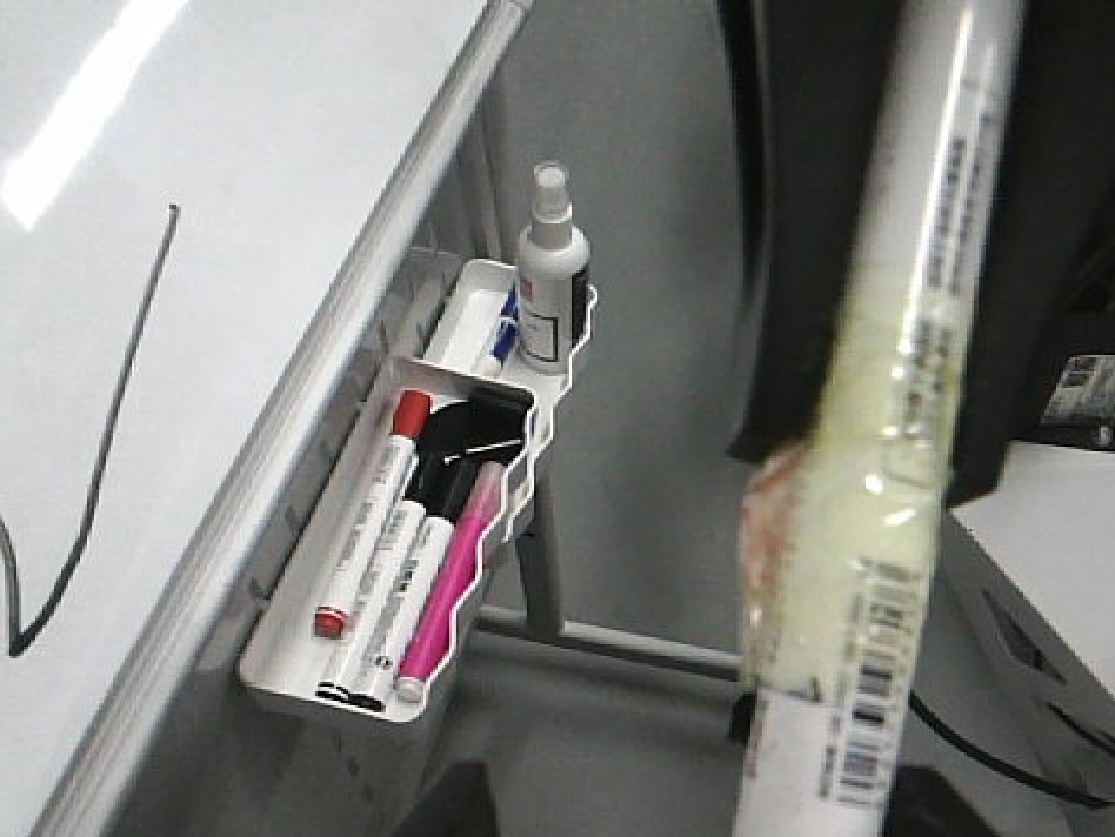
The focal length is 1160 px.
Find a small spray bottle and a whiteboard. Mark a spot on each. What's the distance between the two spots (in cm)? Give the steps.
Small spray bottle: pixel (553, 252), depth ≈ 63.3 cm
Whiteboard: pixel (266, 116), depth ≈ 43.8 cm
Difference in the image plane ≈ 8.5 cm
Depth difference = 63.3 - 43.8 = 19.5 cm
Straight-line distance = √(difference in the image plane² + depth difference²) = √(8.5² + 19.5²) = 21.3 cm
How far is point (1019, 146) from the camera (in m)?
0.120
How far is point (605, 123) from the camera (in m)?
1.792
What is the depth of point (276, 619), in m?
0.531
